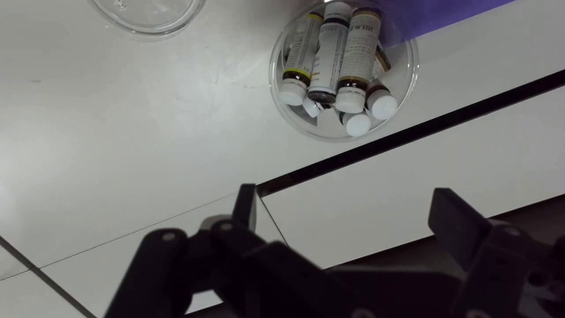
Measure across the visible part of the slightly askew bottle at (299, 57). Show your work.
True size ≈ 2.1 cm
Opposite edges: (288, 55), (313, 60)
Size in the image = √((313 - 288)² + (60 - 55)²) = 25 px
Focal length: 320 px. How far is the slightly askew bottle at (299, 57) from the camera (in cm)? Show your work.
Distance = focal length × true size / size in the image = 320 × 2.1 / 25 = 26.9 cm
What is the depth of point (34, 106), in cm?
34.1
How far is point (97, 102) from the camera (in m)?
0.341
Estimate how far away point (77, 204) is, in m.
0.408
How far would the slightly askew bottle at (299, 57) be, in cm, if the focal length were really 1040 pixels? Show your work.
Distance = focal length × true size / size in the image = 1040 × 2.1 / 25 = 87.4 cm
